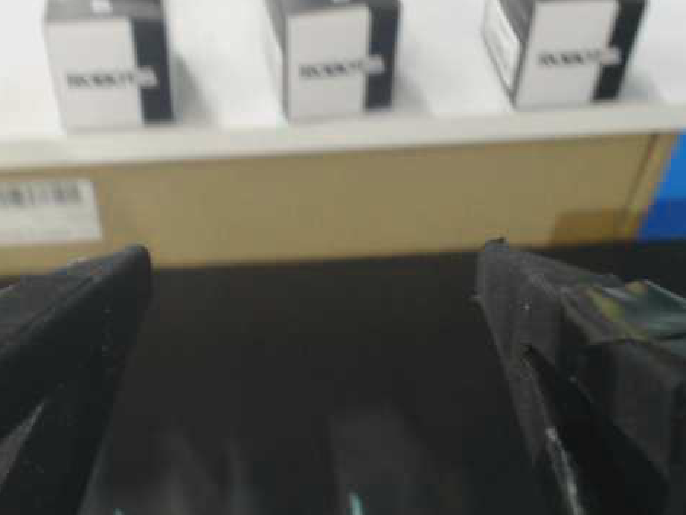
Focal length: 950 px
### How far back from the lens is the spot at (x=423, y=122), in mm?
approximately 411 mm

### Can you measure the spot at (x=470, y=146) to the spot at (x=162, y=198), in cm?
approximately 15 cm

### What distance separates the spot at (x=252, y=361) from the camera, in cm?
approximately 44 cm

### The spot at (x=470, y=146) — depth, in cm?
approximately 45 cm

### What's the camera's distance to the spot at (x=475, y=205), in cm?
approximately 48 cm

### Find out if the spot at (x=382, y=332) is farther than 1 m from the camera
no

